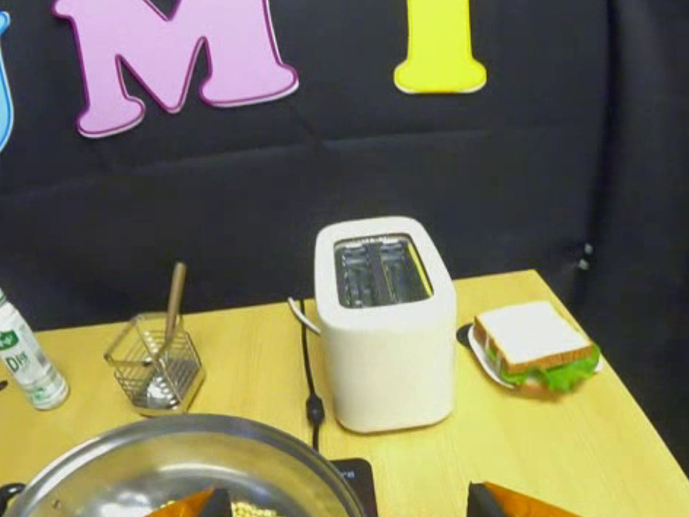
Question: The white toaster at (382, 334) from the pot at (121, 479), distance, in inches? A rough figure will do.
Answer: about 10 in

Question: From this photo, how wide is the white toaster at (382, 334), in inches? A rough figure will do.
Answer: about 5 in

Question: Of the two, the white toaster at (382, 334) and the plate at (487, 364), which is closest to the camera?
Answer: the white toaster

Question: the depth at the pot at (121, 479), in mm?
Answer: about 322 mm

